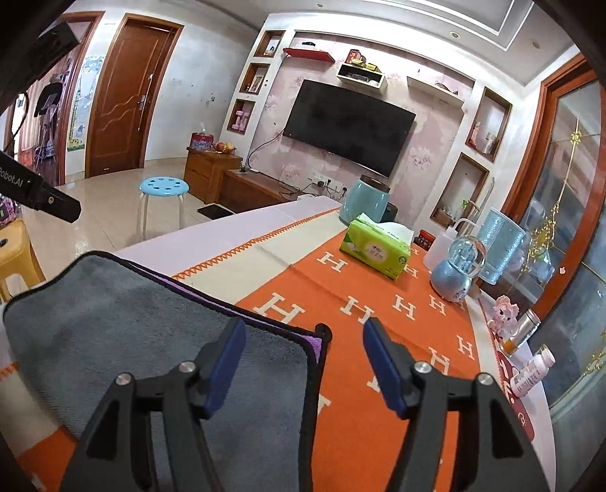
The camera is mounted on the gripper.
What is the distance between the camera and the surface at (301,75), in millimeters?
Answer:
~1805 mm
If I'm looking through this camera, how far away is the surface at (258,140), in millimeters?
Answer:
~2252 mm
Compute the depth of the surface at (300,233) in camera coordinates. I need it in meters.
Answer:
~0.47 m
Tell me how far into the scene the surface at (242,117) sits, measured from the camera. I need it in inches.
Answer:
~86 in
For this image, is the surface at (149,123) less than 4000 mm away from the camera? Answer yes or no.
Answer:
yes
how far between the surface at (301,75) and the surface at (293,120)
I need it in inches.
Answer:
~21 in
